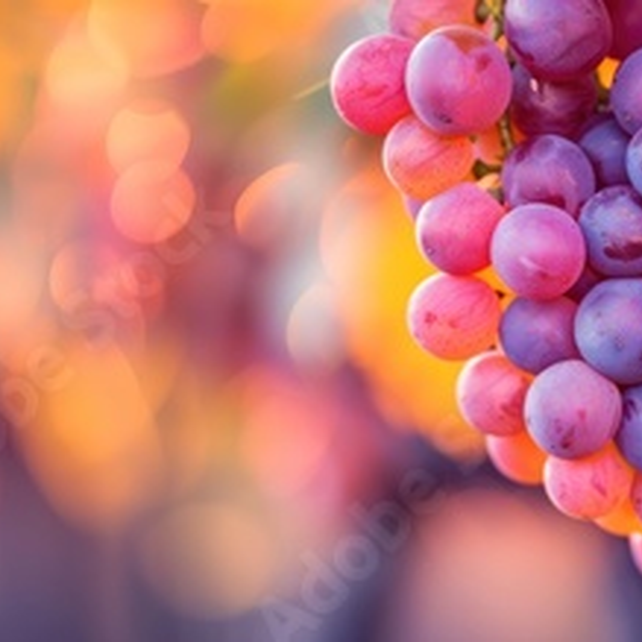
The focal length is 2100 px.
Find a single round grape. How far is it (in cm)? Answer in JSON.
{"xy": [458, 80], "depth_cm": 34.8}
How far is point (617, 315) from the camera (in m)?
0.35
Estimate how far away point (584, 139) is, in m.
0.37
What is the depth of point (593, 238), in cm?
35.5
